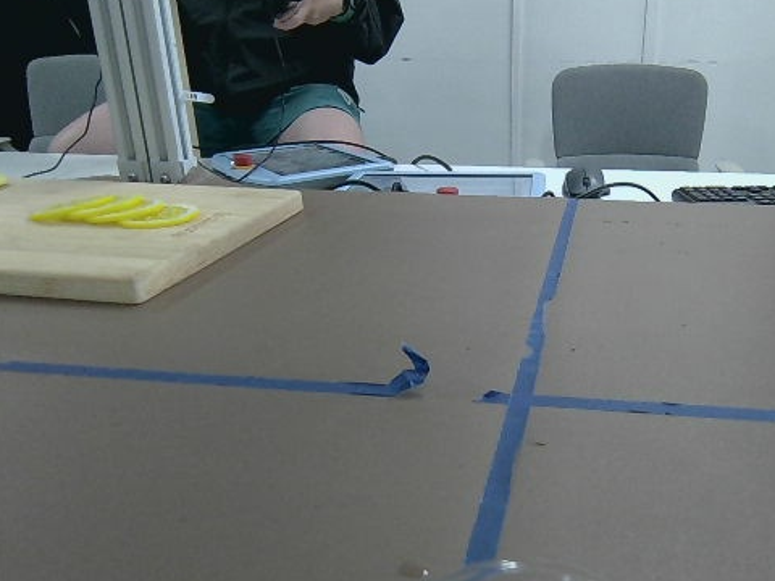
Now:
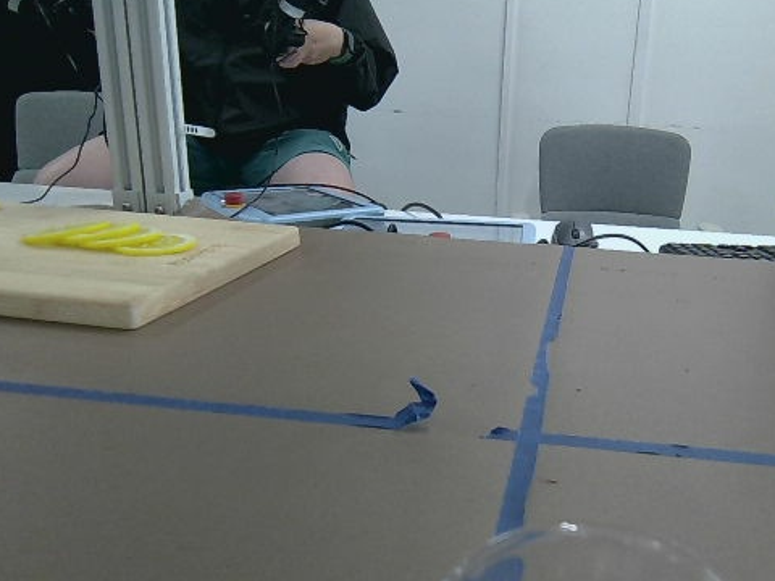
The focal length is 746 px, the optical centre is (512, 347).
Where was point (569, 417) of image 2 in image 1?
[561, 378]
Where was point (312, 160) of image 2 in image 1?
[321, 116]
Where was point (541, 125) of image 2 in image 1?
[554, 67]
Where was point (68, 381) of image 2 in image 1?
[76, 359]
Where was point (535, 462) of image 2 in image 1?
[525, 425]
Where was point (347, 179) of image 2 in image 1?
[357, 134]
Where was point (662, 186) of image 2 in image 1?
[678, 125]
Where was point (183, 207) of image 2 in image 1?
[187, 174]
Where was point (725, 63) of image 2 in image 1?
out of view
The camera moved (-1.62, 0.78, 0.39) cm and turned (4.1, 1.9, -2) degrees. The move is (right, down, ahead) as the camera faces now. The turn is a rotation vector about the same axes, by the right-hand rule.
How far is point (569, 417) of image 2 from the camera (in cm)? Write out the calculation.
In image 1: (561, 378)
Lens distortion: small
With the camera's turn undone = (561, 378) rotated by (-4.1, -1.9, 2) degrees = (534, 433)
Shift in x = 534 - 569 = -35 px
Pixels from centre = 534 - 512 = 22 px
Depth = (focal length * move right - pixels from centre * move ahead) / shift = (746 * (-1.62) - 22 * 0.39) / (-35) = (-1208.52 - 8.58) / (-35) = -1217.1 / (-35) = 34.8 cm
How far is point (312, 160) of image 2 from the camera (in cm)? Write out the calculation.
In image 1: (321, 116)
Lens distortion: small
With the camera's turn undone = (321, 116) rotated by (-4.1, -1.9, 2) degrees = (306, 165)
Shift in x = 306 - 312 = -6 px, too small to triangulate
Depth by eye ~ 153.4 cm
